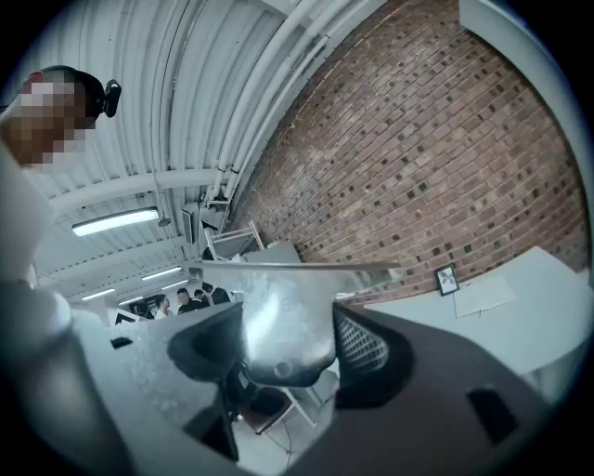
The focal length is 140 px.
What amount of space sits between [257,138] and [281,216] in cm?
81.1

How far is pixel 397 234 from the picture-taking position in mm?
732

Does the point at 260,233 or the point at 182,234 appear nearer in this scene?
the point at 260,233

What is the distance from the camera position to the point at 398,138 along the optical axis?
0.587 meters

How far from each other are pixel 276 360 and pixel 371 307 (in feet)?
3.608

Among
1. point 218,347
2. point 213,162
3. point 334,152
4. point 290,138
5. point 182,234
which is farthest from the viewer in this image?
point 182,234

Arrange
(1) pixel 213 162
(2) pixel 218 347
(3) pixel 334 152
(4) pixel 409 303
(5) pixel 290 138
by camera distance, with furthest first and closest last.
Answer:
(1) pixel 213 162 → (5) pixel 290 138 → (3) pixel 334 152 → (4) pixel 409 303 → (2) pixel 218 347

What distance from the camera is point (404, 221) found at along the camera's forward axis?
69.0 centimetres

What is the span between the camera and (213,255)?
134.8cm

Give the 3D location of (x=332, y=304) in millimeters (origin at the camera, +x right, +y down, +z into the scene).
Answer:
(26, 43, 84)

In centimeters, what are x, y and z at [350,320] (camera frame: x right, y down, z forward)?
(3.2, 4.5, 6.7)

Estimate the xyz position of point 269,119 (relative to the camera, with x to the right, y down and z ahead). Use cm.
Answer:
(-19.8, -105.7, 102.1)

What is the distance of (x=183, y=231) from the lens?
266.7cm

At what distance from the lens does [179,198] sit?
1.855 metres

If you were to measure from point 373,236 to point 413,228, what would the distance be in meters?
0.252

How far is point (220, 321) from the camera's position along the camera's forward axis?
63 millimetres

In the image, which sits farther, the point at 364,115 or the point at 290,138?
the point at 290,138

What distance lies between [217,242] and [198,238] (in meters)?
1.709

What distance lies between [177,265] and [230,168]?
3597 millimetres

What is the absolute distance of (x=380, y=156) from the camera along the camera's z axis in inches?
27.35

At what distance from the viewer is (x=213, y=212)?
82.09 inches

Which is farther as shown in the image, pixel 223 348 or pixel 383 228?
pixel 383 228
